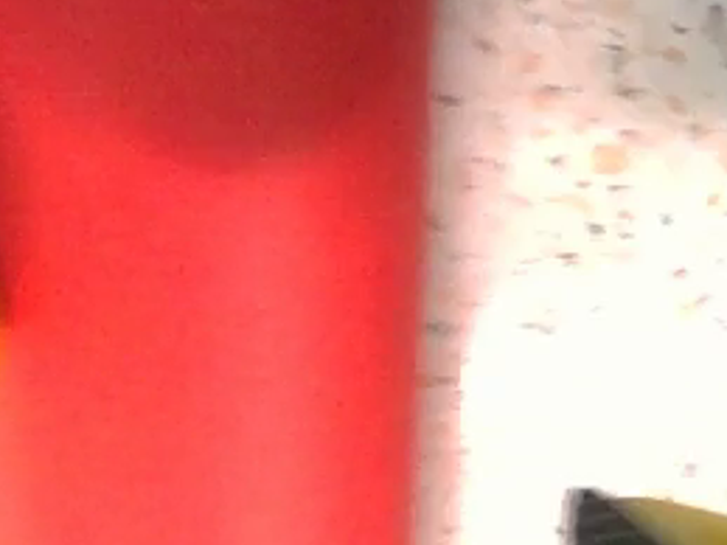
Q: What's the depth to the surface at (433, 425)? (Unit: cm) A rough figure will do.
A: about 16cm
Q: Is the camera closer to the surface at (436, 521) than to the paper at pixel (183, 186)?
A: no
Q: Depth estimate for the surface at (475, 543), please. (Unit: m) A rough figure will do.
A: about 0.16m
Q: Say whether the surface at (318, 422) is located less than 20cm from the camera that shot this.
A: yes
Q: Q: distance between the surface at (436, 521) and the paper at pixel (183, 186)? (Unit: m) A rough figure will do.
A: about 0.06m
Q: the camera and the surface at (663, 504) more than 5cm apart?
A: yes
